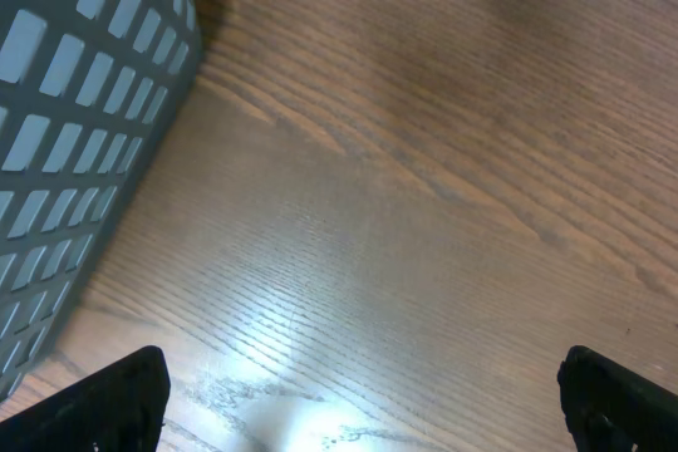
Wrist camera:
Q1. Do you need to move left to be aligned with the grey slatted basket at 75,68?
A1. Yes

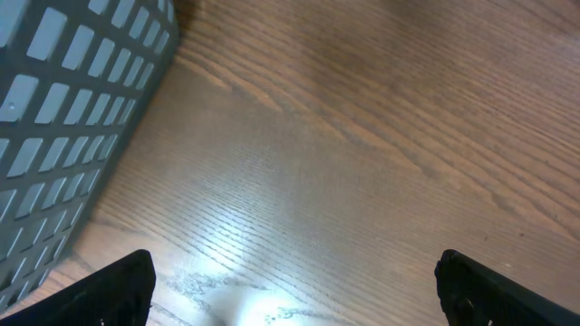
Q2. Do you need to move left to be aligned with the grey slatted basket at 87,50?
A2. Yes

